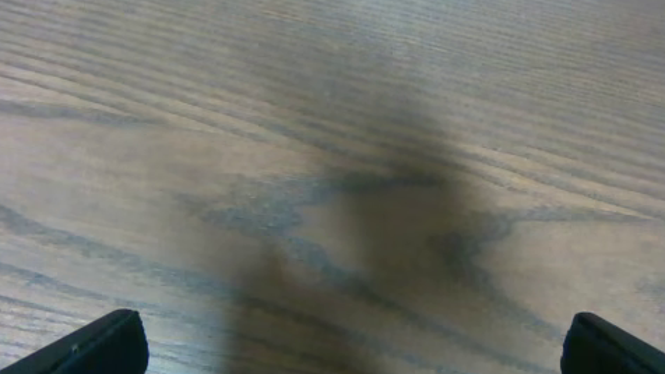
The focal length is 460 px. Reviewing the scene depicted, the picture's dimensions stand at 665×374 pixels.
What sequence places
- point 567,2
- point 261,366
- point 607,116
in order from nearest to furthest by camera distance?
point 261,366
point 607,116
point 567,2

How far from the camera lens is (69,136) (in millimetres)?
226

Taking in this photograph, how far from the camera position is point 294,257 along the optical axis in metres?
0.208

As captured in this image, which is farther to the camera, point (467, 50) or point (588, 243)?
point (467, 50)

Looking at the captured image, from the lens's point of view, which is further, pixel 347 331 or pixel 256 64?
pixel 256 64

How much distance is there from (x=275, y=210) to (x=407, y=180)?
0.065m

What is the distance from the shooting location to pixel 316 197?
0.717ft

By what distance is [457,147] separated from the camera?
0.754 feet

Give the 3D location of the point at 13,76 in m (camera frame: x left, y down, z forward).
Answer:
(0.163, -0.057, 0.236)

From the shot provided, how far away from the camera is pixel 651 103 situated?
24.3 centimetres

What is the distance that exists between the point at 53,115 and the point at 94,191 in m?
0.049

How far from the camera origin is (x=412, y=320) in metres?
0.200

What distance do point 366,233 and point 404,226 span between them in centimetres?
1.8

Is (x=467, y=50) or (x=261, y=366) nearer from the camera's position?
(x=261, y=366)

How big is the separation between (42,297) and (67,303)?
0.037 feet

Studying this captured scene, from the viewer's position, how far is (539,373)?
0.193 meters

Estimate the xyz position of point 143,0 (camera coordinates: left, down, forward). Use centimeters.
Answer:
(10.6, -10.5, 25.6)

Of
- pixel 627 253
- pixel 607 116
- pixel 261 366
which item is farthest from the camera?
pixel 607 116

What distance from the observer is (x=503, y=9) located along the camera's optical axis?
0.263m

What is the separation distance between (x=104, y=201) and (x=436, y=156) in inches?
6.33

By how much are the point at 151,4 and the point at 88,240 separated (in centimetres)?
13.5

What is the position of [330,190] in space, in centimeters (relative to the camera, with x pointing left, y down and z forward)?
(0.1, 0.2, 22.0)

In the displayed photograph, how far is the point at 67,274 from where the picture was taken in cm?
20.3
